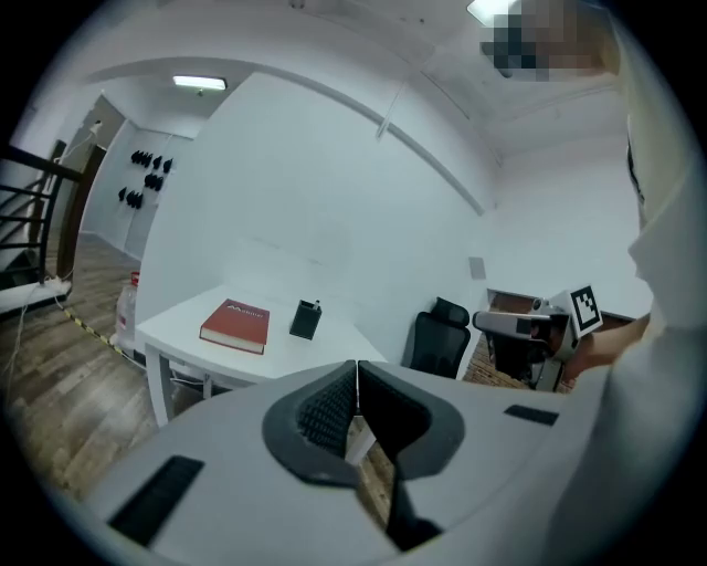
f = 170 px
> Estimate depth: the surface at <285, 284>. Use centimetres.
86.2
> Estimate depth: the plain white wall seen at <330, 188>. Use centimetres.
88.6
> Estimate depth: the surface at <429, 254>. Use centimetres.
120.9
